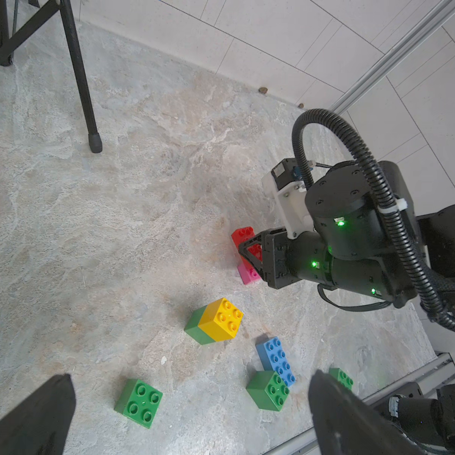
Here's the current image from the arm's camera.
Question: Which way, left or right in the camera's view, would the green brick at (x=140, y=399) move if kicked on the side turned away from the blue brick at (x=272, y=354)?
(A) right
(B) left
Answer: A

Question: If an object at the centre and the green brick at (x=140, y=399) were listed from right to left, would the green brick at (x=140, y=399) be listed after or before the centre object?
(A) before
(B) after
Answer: B

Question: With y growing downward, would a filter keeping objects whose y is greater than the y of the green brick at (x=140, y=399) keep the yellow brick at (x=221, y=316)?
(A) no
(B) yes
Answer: A

